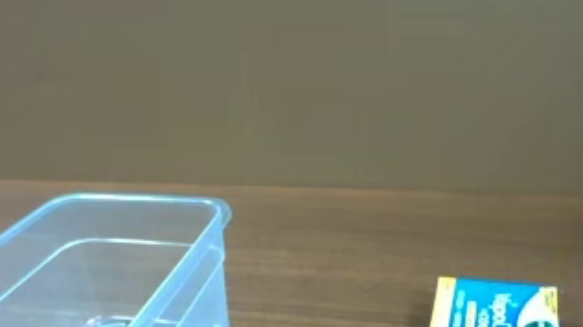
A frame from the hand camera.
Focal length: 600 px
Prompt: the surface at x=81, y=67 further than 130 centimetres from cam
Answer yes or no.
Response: No

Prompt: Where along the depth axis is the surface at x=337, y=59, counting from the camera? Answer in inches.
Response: 23.0 inches

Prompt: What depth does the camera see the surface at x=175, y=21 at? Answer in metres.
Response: 0.611 metres

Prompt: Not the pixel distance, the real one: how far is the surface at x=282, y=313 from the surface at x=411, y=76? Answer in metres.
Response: 0.266 metres

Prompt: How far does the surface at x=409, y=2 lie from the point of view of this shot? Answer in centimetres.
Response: 54.6 centimetres

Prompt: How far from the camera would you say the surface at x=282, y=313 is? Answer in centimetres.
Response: 43.9 centimetres

